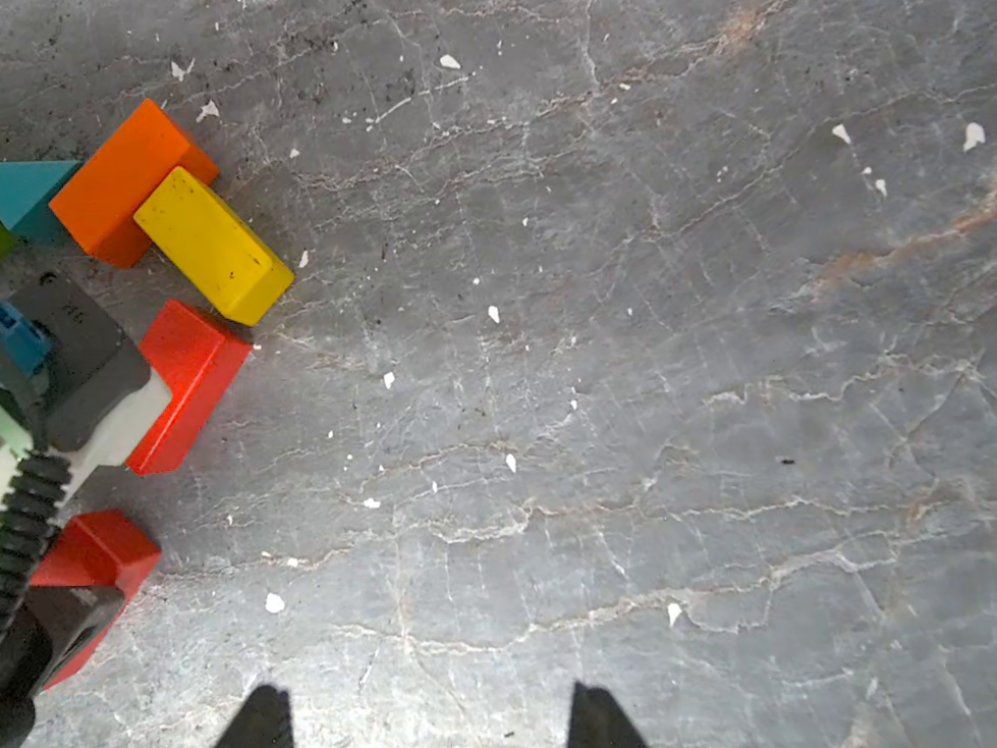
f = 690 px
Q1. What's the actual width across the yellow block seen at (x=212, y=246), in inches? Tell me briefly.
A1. Measured across, the yellow block seen at (x=212, y=246) comes to 1.1 inches.

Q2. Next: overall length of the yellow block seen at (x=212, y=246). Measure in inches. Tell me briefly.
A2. Physically, the yellow block seen at (x=212, y=246) is about 2.5 inches in length.

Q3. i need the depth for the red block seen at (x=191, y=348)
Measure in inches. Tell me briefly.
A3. The depth of the red block seen at (x=191, y=348) is 10.5 inches.

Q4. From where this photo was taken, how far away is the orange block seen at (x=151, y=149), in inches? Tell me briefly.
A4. The camera sees the orange block seen at (x=151, y=149) at a depth of 11.0 inches.

